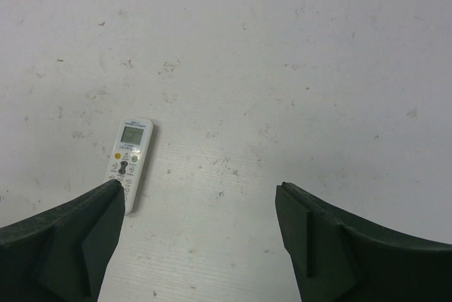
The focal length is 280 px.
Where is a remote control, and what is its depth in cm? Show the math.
Location: (129, 154)
Edges: (110, 159), (142, 167)
Size in the image = √((142 − 110)² + (167 − 159)²) = 33 px
Real size ≈ 4.7 cm
Depth = focal length × real size ÷ size in the image = 280 × 4.7 ÷ 33 = 39.9 cm
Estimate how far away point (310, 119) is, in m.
0.364
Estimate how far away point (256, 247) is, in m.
0.339
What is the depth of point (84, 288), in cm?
10.1
